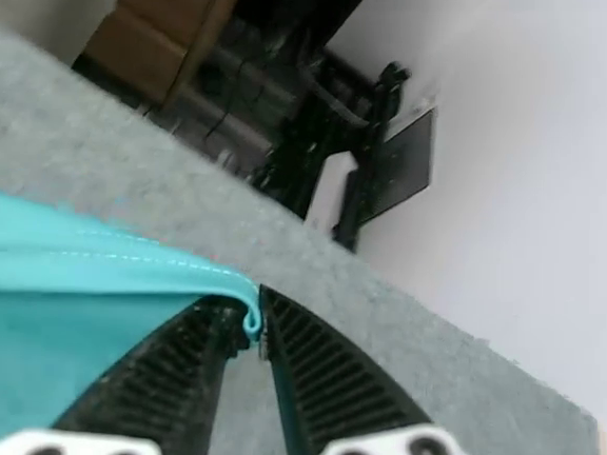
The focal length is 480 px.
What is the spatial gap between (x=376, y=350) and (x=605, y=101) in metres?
0.529

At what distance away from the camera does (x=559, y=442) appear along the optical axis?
1.442 ft

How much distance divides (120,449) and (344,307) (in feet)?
1.050

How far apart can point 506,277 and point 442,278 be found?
0.383 feet

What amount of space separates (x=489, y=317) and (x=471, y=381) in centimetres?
23.1

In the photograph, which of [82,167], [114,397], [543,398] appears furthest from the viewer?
[543,398]

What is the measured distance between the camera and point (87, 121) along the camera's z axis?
1.114ft

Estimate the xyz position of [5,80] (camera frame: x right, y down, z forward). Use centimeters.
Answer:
(-20.4, -10.1, 32.1)

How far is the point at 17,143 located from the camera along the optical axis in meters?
0.308

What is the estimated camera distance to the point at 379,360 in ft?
1.255

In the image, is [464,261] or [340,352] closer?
[340,352]

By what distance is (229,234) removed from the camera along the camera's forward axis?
36.0 centimetres

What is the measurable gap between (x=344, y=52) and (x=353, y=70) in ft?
0.226

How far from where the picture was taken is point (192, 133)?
1.126 meters

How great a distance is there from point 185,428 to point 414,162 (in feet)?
3.171

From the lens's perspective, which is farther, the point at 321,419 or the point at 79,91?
the point at 79,91

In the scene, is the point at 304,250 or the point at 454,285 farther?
the point at 454,285

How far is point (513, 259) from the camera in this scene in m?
0.648

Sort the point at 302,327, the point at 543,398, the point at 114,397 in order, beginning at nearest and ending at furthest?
1. the point at 114,397
2. the point at 302,327
3. the point at 543,398

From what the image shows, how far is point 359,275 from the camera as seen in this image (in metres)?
0.405

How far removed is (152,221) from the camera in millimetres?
334

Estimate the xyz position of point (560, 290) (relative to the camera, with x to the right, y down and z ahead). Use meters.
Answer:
(0.298, 0.073, 0.569)

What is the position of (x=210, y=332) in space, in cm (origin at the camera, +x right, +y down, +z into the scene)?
(-2.2, 2.5, 11.2)
